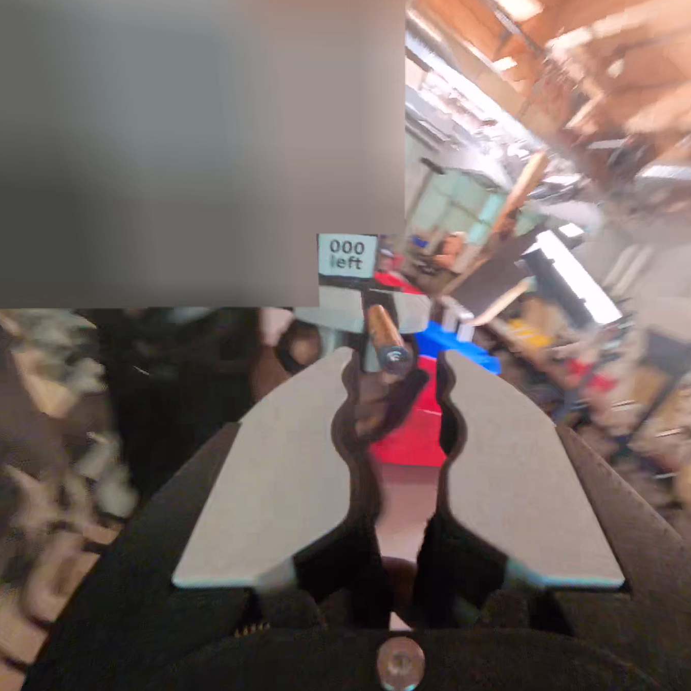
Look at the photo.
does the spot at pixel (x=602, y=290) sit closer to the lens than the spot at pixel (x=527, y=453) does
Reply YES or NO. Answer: NO
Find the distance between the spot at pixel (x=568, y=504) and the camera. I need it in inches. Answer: 2.7
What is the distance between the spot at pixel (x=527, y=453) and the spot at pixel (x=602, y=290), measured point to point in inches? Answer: 39.8
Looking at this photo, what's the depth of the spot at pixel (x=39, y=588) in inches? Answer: 9.6
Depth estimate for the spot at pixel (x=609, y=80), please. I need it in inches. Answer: 176.4
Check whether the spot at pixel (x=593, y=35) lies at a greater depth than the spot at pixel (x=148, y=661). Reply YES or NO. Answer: YES
